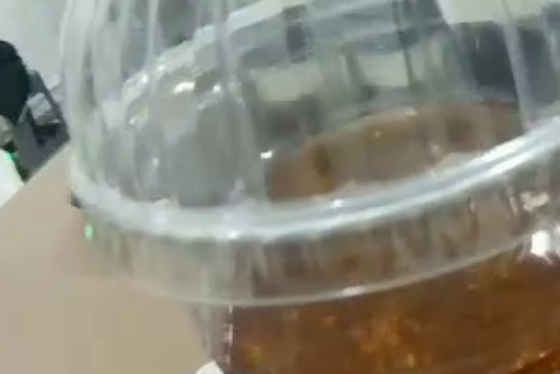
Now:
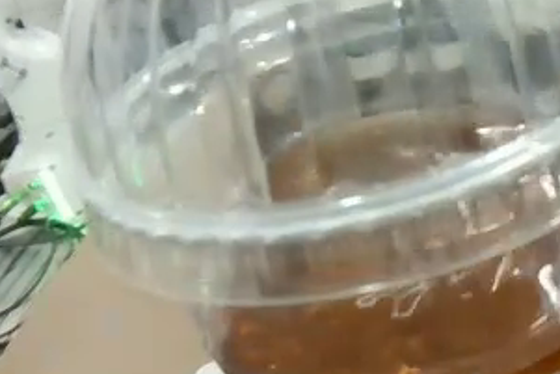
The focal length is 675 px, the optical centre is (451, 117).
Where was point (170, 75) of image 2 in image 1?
moved
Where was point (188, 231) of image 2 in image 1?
on the gripper
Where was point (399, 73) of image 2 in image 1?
moved
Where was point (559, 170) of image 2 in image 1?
moved
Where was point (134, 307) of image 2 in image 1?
out of view
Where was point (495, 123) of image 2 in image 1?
moved
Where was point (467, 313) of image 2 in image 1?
moved
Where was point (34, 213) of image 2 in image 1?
out of view
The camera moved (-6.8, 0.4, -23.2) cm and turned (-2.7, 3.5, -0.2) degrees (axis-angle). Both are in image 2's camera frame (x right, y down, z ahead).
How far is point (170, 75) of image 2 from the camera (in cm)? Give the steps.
In image 1: it moved, so can't triangulate
Depth: about 7.8 cm
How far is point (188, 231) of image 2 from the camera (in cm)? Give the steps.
In image 1: it moves with the camera, so can't triangulate
Depth: about 7.3 cm
